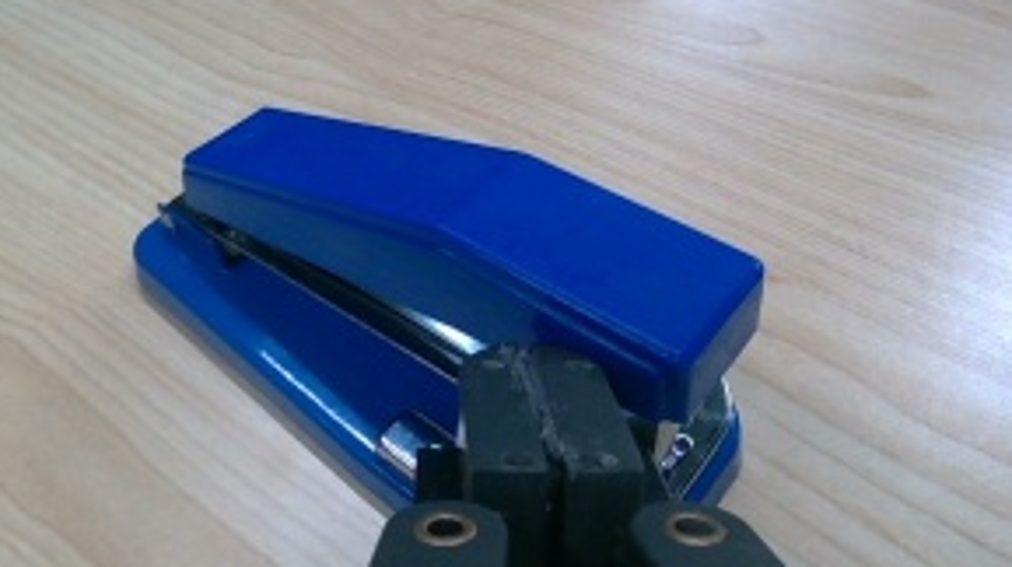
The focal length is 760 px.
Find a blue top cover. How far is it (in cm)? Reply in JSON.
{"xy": [495, 243], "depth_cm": 10.0}
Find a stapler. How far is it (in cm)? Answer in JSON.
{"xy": [358, 250], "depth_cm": 12.3}
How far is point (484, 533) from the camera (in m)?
0.071
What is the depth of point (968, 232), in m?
0.182
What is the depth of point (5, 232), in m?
0.191
